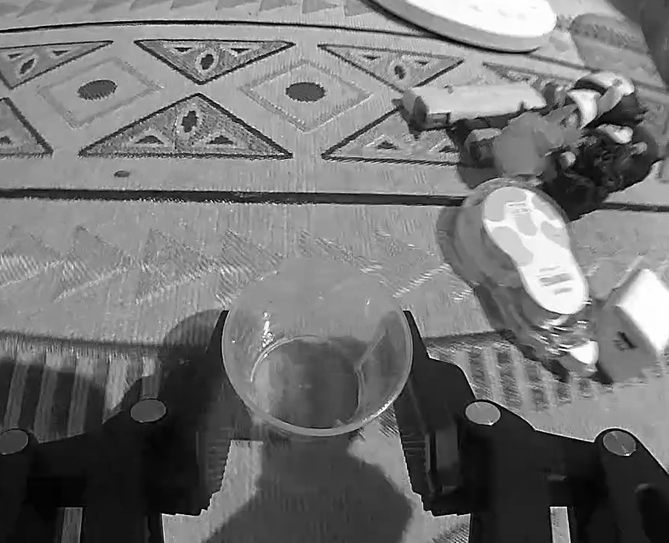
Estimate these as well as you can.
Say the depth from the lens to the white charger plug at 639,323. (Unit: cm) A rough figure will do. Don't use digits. Thirteen centimetres.
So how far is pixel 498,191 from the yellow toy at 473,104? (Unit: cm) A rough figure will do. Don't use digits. Six centimetres.
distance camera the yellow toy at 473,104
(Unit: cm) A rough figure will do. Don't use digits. Twenty centimetres.
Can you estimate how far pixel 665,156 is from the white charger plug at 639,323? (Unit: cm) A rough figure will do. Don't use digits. Eighteen centimetres.
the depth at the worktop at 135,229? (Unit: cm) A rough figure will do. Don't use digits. Fifteen centimetres.
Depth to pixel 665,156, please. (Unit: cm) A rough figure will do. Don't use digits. Twenty-four centimetres.
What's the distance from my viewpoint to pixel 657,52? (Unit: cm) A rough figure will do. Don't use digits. Twenty-five centimetres.
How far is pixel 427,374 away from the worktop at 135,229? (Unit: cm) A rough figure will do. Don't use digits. Eleven centimetres.
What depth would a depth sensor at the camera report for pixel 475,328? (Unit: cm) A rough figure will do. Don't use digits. Fifteen centimetres.
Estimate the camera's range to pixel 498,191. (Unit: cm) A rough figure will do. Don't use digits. Seventeen centimetres.
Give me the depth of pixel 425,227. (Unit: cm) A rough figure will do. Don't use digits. Seventeen centimetres.
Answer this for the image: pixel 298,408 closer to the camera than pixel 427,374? No.
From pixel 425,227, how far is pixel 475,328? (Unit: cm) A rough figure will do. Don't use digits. Four centimetres.
